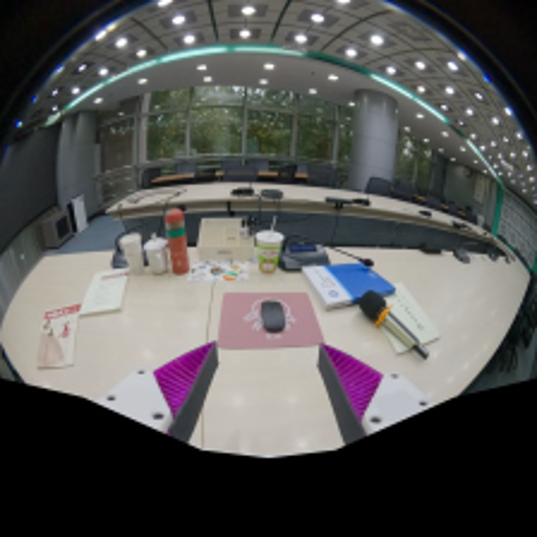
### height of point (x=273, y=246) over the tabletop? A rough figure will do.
roughly 11 cm

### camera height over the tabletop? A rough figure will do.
roughly 40 cm

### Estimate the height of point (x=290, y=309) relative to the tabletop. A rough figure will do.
roughly 0 cm

